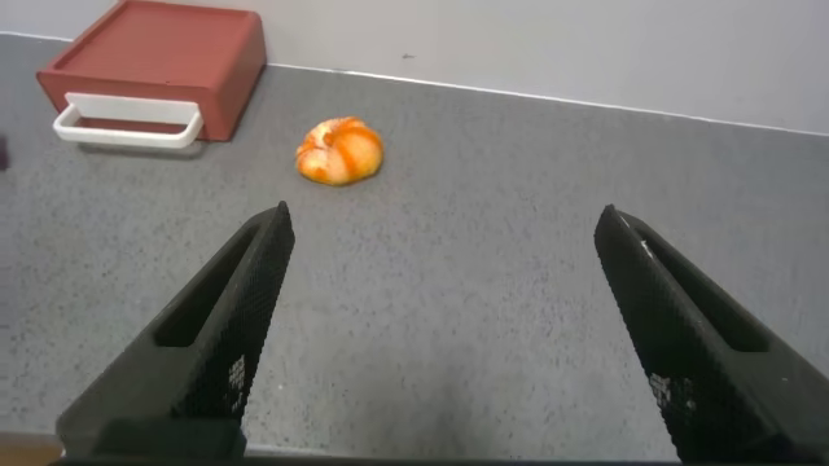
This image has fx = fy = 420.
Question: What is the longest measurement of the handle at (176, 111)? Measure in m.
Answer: 0.156 m, roughly.

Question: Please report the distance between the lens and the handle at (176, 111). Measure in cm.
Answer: Depth: 49.6 cm.

